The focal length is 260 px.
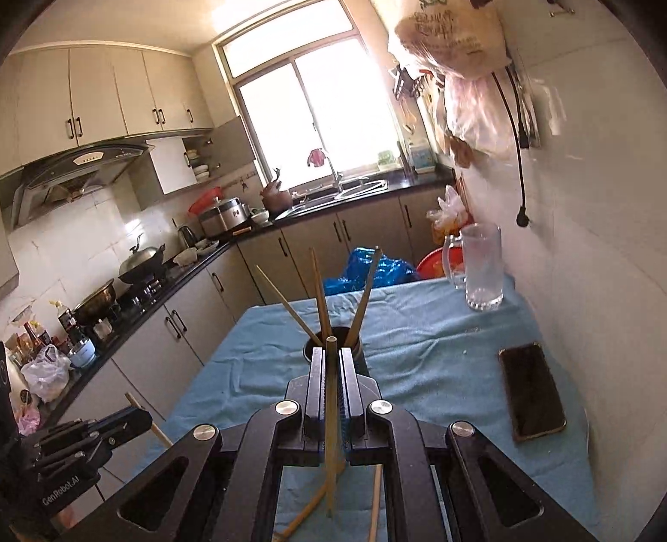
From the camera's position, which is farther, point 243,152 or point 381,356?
point 243,152

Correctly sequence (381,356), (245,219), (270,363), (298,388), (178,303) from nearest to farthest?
(298,388), (381,356), (270,363), (178,303), (245,219)

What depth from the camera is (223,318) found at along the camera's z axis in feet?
4.769

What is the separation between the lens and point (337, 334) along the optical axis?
0.378 m

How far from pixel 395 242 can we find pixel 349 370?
146.7cm

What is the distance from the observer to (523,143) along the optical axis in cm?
41.8

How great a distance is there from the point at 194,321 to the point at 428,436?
140.8 cm

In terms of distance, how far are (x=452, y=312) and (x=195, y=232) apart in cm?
207.9

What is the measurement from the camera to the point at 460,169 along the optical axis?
1.106 meters

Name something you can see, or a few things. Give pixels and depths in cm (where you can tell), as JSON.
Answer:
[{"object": "chopstick", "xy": [330, 419]}, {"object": "blue-clothed table", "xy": [427, 354], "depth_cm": 40.6}]

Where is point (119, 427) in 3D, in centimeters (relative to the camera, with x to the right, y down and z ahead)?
(-14.2, 10.2, 10.7)

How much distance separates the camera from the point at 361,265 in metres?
1.013

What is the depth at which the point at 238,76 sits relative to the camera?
5.638ft

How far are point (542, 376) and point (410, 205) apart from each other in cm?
124.4

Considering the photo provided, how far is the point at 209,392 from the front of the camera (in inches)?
18.44

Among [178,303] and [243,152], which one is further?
[243,152]

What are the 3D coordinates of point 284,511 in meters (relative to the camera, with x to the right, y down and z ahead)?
(-0.059, 0.295, 0.220)

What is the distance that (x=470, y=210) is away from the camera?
1.125 metres
